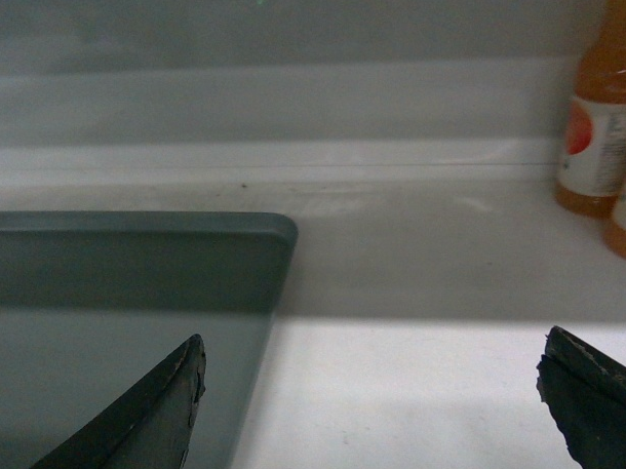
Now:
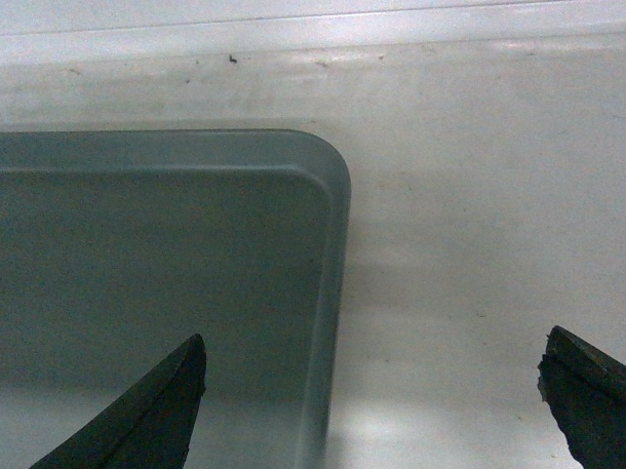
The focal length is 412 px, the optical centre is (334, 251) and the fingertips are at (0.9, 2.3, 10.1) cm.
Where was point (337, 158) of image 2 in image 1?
[293, 225]
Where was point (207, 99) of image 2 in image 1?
[228, 204]
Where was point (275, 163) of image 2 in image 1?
[263, 228]
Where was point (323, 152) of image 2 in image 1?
[287, 222]
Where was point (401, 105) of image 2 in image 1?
[331, 209]
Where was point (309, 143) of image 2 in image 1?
[281, 220]
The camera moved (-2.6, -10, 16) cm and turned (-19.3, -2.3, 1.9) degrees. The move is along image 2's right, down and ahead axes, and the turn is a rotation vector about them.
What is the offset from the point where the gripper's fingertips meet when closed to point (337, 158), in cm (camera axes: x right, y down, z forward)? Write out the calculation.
Match in image 1: (293, 225)
Lens distortion: small
Corrected for the turn = (293, 225) rotated by (19.3, 2.3, -1.9) degrees = (304, 79)
Shift in y = 79 - 158 = -79 px
Pixels from centre = 79 - 251 = -172 px
Depth = (focal length × move down - pixels from centre × move ahead) / shift = (412 × (-10) - (-172) × 16) / (-79) = (-4120 - (-2752)) / (-79) = -1368 / (-79) = 17.3 cm
Right of the camera = (x - centre x) × depth / focal length = (337 - 334) × 17.3 / 412 = 0.1 cm
Down from the camera = (y - centre y) × depth / focal length = (158 - 251) × 17.3 / 412 = -3.9 cm
From the fingertips = (right, down, depth) - fingertips = (0.1, -3.9, 17.3) - (0.9, 2.3, 10.1) = (-0.8, -6.2, 7.2) cm
Between the fingers? no
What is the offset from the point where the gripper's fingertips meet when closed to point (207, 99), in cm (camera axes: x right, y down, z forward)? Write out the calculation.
Match in image 1: (228, 204)
Lens distortion: small
Corrected for the turn = (228, 204) rotated by (19.3, 2.3, -1.9) degrees = (232, 57)
Shift in y = 57 - 99 = -42 px
Pixels from centre = 57 - 251 = -194 px
Depth = (focal length × move down - pixels from centre × move ahead) / shift = (412 × (-10) - (-194) × 16) / (-42) = (-4120 - (-3104)) / (-42) = -1016 / (-42) = 24.2 cm
Right of the camera = (x - centre x) × depth / focal length = (207 - 334) × 24.2 / 412 = -7.5 cm
Down from the camera = (y - centre y) × depth / focal length = (99 - 251) × 24.2 / 412 = -8.9 cm
From the fingertips = (right, down, depth) - fingertips = (-7.5, -8.9, 24.2) - (0.9, 2.3, 10.1) = (-8.4, -11.2, 14.1) cm
Between the fingers? no
